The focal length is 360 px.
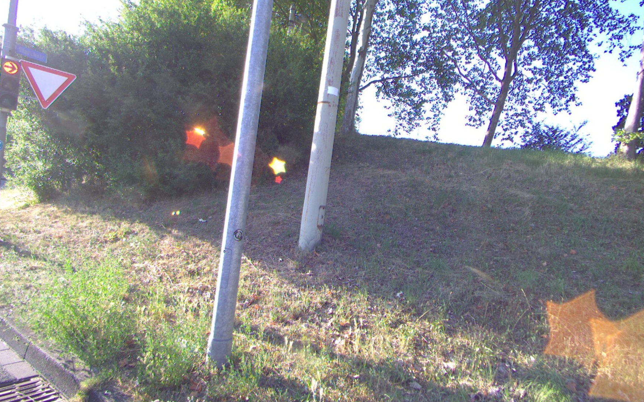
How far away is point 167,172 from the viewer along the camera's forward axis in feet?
27.3

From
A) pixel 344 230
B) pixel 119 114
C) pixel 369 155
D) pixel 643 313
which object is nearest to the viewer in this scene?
pixel 643 313

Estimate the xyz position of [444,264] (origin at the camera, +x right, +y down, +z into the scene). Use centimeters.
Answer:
(176, 87, 510)

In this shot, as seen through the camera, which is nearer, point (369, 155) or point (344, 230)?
point (344, 230)

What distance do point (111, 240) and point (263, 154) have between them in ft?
13.6

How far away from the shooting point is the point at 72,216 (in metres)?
8.43

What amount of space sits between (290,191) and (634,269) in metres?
6.65

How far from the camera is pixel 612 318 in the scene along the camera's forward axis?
3.75 metres

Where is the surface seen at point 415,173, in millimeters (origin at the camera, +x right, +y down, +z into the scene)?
(2569, -709, 9786)

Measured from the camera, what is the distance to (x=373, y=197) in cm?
823

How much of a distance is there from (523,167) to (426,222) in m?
4.63

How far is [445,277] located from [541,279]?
1.23 meters

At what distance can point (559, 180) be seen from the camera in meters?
8.56

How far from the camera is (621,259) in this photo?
5.17 meters

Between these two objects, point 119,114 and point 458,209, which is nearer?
point 458,209

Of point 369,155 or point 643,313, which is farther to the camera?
point 369,155

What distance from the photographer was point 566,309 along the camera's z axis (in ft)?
12.8

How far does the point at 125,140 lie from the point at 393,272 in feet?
25.4

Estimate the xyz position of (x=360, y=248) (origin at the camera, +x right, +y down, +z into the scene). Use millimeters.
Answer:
(607, 724, 5697)

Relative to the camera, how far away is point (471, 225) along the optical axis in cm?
672

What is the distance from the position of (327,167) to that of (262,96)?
2809mm

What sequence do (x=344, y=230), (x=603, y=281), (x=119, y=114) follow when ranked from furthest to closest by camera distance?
(x=119, y=114), (x=344, y=230), (x=603, y=281)

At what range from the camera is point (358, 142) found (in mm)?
13090
